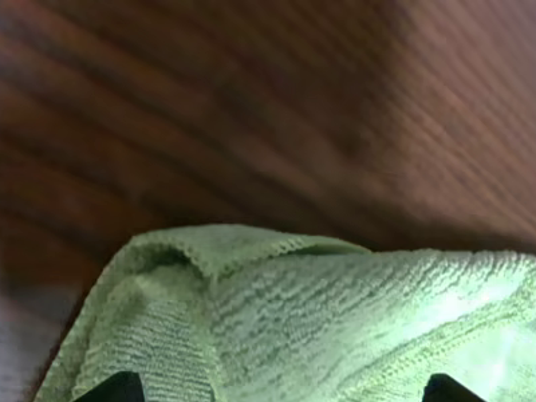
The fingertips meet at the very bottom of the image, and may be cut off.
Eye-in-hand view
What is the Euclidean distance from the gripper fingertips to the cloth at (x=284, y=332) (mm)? 20
